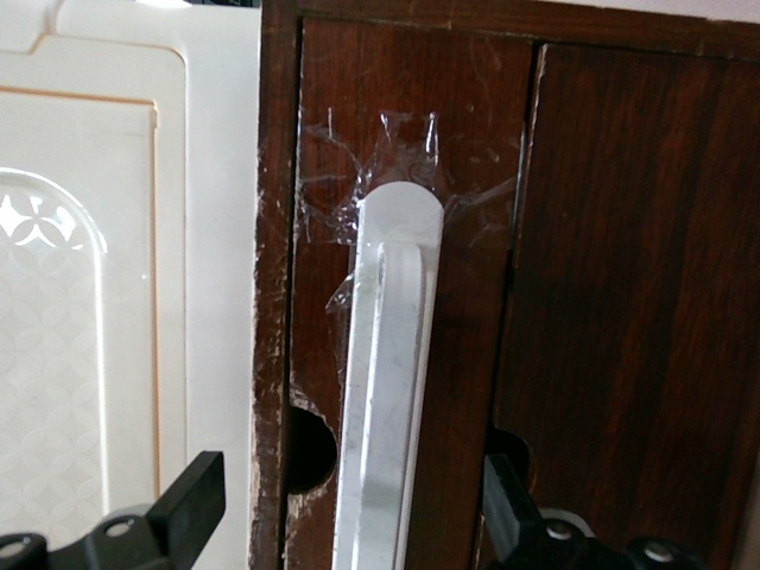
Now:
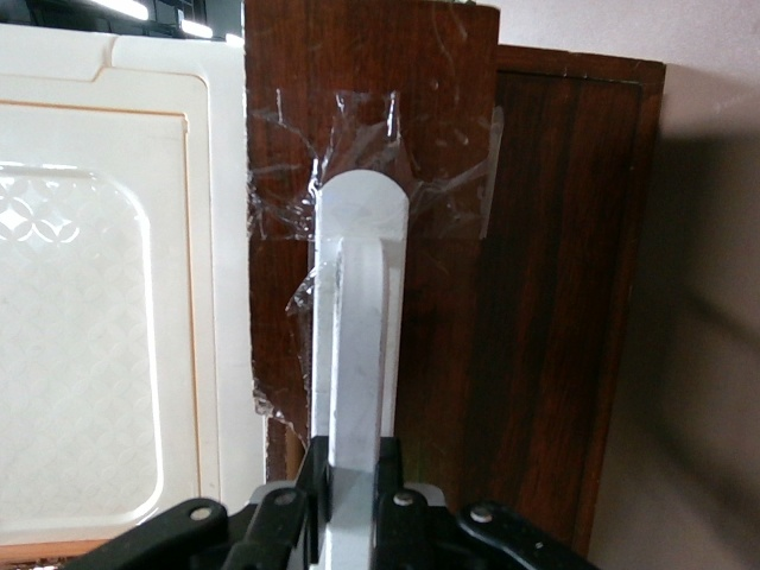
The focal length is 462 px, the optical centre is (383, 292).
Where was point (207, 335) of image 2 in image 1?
[174, 403]
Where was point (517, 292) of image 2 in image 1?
[610, 366]
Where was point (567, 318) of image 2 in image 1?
[681, 406]
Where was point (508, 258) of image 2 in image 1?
[601, 317]
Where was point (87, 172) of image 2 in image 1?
[21, 178]
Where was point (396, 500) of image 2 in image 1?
on the gripper
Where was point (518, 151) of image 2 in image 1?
[624, 164]
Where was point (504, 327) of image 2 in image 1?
[588, 413]
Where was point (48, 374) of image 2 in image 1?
out of view
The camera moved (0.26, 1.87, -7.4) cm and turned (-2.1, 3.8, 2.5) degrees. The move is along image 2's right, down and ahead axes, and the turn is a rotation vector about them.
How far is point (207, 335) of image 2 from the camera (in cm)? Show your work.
Match in image 1: (174, 403)
Lens distortion: small
Without the rotation = (174, 403) rotated by (2.1, -3.8, -2.5) degrees = (143, 398)
Shift in x = 143 - 207 = -64 px
Pixels from centre = 143 - 383 = -240 px
Depth = (focal length · move right - pixels from centre · move ahead) / shift = (462 · 0.26 - (-240) · (-7.4)) / (-64) = (120.12 - 1776) / (-64) = -1655.88 / (-64) = 25.9 cm
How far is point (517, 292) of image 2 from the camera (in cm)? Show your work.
Match in image 1: (610, 366)
Lens distortion: small
Without the rotation = (610, 366) rotated by (2.1, -3.8, -2.5) degrees = (575, 338)
Shift in x = 575 - 517 = 58 px
Pixels from centre = 575 - 383 = 192 px
Depth = (focal length · move right - pixels from centre · move ahead) / shift = (462 · 0.26 - 192 · (-7.4)) / 58 = (120.12 - (-1420.8)) / 58 = 1540.92 / 58 = 26.6 cm
